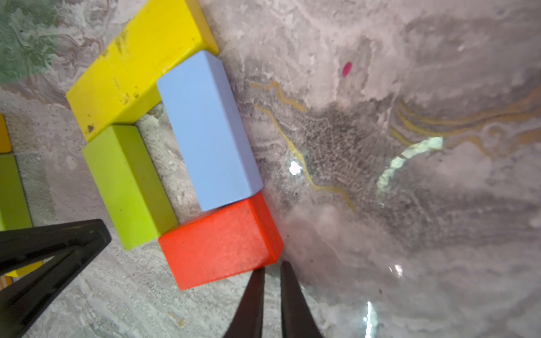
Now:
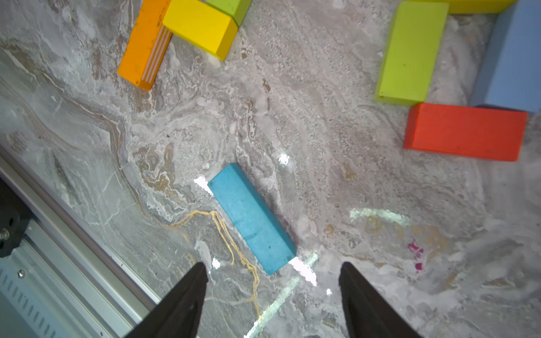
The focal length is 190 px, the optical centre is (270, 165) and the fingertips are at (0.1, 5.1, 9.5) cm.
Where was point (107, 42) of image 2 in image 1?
out of view
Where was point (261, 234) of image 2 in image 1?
out of view
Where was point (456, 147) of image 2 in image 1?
[212, 273]
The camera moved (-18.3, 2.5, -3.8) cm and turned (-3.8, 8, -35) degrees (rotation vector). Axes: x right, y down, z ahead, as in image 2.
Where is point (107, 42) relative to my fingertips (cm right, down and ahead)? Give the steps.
Match in image 1: out of view, so can't triangulate
Estimated depth ~ 20.1 cm
Right of the camera ~ -17.3 cm
Down from the camera ~ -12.2 cm
Offset = (right, down, depth) - fingertips = (-17.3, -12.2, 20.1) - (0.1, 5.1, 9.5) = (-17.4, -17.3, 10.6) cm
Between the fingers? no
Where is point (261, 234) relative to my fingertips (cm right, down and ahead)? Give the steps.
Match in image 1: out of view, so can't triangulate
Estimated depth ~ 15.8 cm
Right of the camera ~ -0.7 cm
Down from the camera ~ 5.4 cm
Offset = (right, down, depth) - fingertips = (-0.7, 5.4, 15.8) - (0.1, 5.1, 9.5) = (-0.8, 0.3, 6.3) cm
Between the fingers? no
